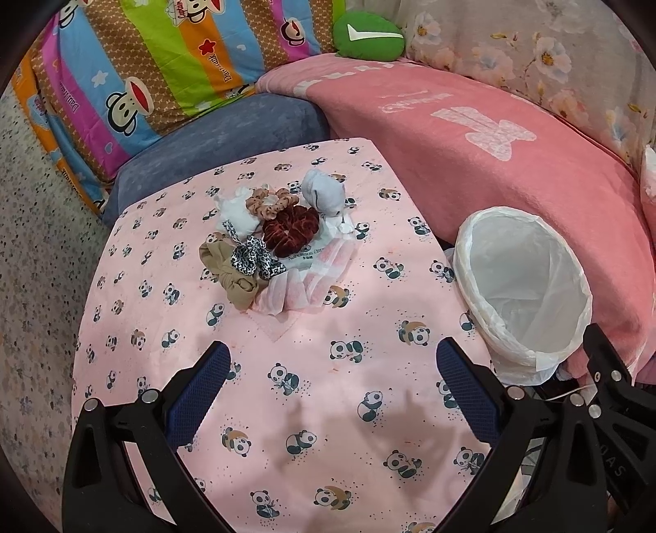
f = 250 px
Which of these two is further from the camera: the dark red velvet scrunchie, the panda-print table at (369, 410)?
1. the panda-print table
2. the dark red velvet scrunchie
2. the dark red velvet scrunchie

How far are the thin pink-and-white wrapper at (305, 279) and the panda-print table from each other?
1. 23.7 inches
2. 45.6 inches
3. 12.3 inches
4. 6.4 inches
4. 6.4 inches

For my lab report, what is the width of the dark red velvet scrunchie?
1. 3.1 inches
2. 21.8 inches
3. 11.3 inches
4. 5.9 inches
1. 3.1 inches

